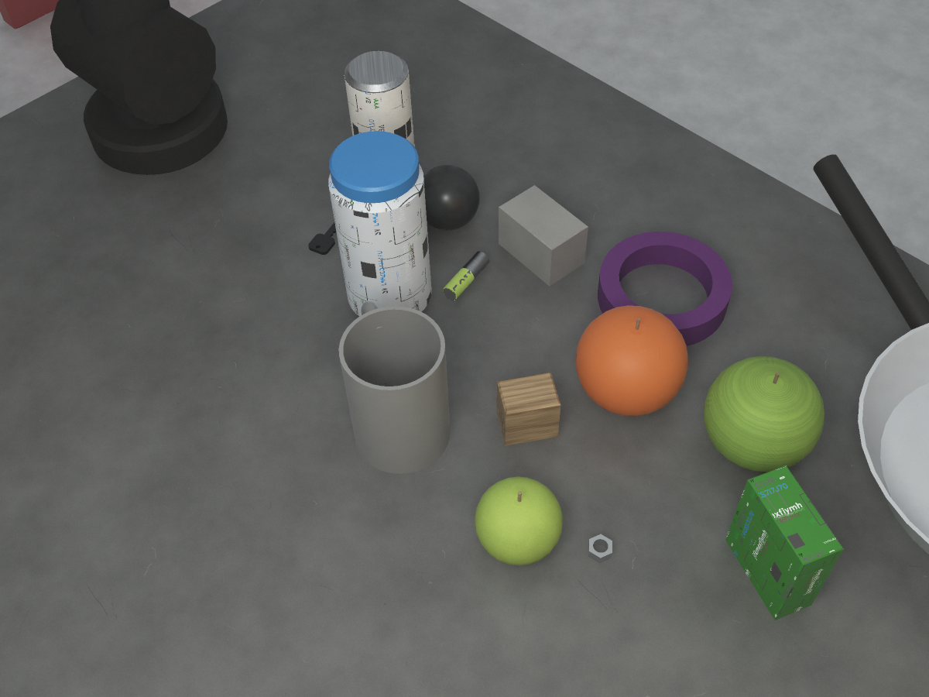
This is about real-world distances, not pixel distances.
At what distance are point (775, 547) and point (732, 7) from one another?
1.735m

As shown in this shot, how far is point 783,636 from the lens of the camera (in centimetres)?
68.9

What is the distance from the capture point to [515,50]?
42.67 inches

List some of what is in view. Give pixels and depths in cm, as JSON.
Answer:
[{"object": "nut", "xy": [602, 542], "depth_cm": 73.0}, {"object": "box", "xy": [542, 235], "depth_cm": 85.6}]

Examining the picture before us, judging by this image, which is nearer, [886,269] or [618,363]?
[618,363]

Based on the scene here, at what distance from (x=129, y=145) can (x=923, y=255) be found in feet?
4.273

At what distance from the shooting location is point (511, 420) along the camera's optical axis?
29.88 inches

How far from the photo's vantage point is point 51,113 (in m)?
1.038

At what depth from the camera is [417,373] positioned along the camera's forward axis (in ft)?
2.582

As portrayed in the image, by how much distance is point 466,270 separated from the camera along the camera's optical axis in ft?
2.877

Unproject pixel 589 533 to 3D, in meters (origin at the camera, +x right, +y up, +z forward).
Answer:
(0.089, -0.132, 0.739)

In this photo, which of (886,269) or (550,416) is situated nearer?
(550,416)

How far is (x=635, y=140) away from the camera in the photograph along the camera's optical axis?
0.994 metres

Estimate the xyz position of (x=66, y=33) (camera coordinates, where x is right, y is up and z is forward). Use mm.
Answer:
(-350, 277, 915)

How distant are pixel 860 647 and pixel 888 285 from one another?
0.289 metres

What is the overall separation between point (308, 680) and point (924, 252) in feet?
4.582

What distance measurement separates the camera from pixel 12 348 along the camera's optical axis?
0.854 metres
